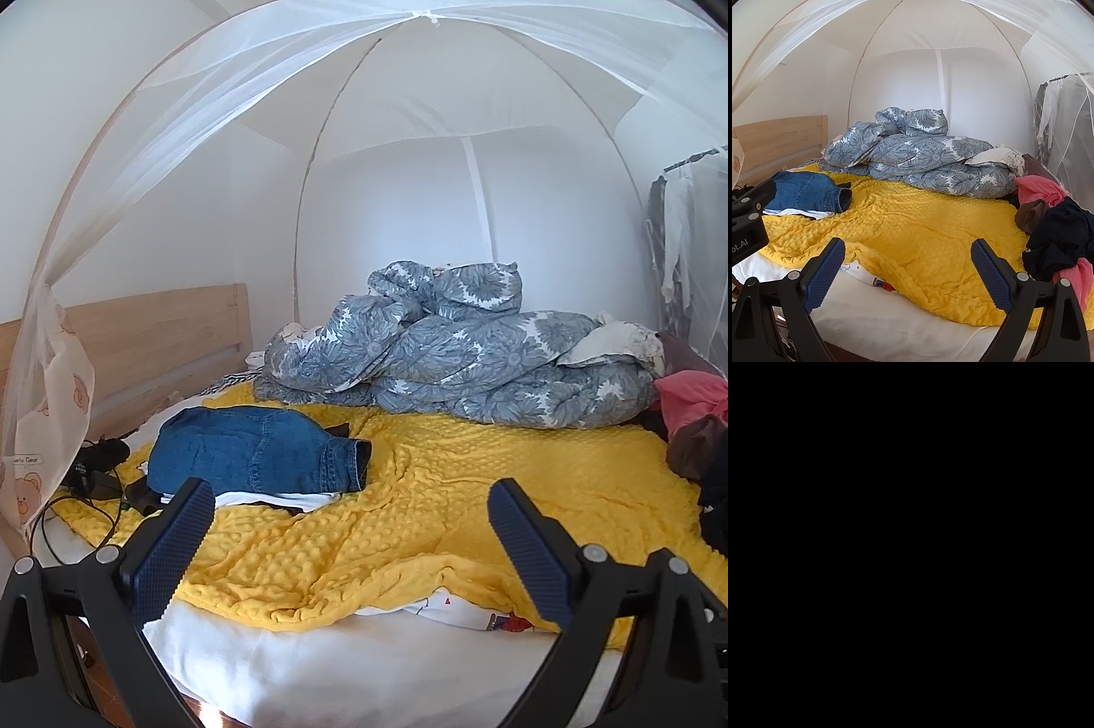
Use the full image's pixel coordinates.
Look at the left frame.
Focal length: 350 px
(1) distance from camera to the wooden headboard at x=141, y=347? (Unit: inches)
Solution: 39.1
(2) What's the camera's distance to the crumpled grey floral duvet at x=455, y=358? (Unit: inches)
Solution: 27.9
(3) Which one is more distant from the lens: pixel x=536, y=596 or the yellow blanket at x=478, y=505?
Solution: yellow blanket at x=478, y=505
